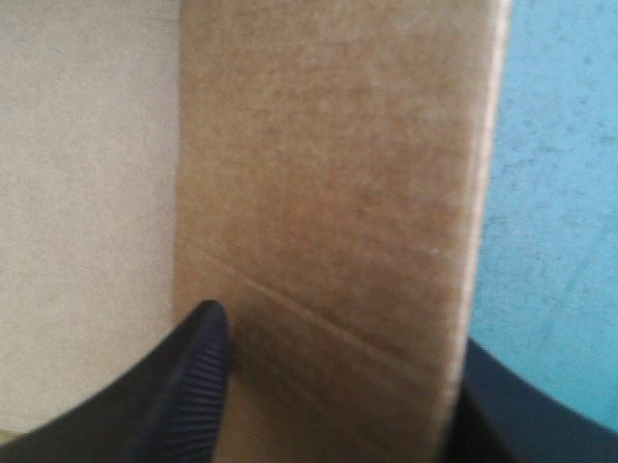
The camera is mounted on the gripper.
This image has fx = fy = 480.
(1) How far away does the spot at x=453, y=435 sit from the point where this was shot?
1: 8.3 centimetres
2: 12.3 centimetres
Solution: 1
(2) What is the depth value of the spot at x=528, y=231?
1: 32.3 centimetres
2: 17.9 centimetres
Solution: 2
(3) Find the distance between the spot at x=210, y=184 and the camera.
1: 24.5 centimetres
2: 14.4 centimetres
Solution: 2
